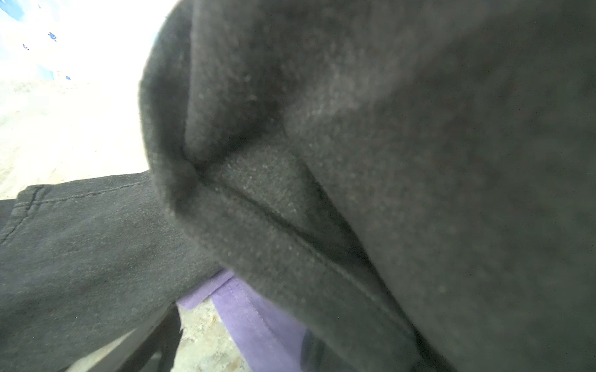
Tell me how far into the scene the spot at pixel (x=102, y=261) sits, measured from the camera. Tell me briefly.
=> Somewhere near 13.3 cm.
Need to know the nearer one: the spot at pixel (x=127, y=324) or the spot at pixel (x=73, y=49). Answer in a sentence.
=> The closer one is the spot at pixel (x=127, y=324).
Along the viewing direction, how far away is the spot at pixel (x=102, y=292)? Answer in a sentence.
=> It's 12.7 cm away.
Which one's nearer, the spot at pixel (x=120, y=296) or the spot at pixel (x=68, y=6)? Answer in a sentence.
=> It's the spot at pixel (x=120, y=296).
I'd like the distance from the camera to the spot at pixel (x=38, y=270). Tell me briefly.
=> Roughly 12.8 cm.
